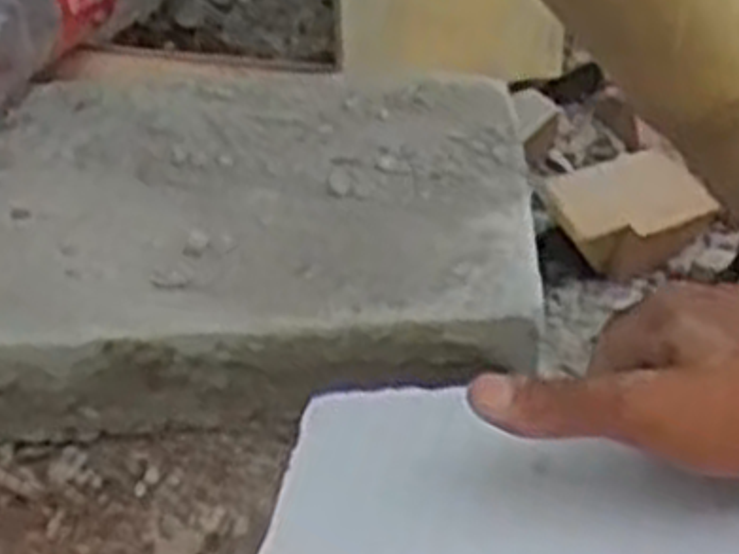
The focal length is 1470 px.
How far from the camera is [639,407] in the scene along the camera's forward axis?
0.48 meters

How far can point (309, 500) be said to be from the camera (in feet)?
1.81

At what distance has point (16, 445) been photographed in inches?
29.82

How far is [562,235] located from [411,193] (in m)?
0.10

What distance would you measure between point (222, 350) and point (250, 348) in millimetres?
14

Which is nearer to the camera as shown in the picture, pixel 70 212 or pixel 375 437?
pixel 375 437

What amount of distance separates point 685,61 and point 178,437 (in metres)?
0.36

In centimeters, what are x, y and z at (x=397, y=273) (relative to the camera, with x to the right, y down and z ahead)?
(1.4, -0.2, 72.7)

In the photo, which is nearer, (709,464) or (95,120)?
(709,464)

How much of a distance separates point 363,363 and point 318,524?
18.5cm

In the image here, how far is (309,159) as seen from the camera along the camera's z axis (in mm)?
794

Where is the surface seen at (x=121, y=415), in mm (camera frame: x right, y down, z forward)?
(-122, 68, 749)

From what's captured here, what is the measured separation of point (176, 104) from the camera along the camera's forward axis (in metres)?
0.83

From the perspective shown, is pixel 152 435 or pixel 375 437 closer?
pixel 375 437

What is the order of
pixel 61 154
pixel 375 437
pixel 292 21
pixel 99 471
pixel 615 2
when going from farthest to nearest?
pixel 292 21 > pixel 61 154 > pixel 99 471 > pixel 375 437 > pixel 615 2

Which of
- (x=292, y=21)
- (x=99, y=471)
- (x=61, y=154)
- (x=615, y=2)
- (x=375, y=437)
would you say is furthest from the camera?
(x=292, y=21)

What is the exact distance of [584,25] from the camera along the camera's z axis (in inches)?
18.73

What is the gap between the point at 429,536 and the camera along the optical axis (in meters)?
0.52

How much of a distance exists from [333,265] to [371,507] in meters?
0.21

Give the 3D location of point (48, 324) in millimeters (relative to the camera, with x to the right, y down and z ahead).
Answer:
(-153, 22, 724)

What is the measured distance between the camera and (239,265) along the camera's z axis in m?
0.74

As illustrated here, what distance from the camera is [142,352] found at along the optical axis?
0.72m

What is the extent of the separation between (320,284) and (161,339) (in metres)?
0.08
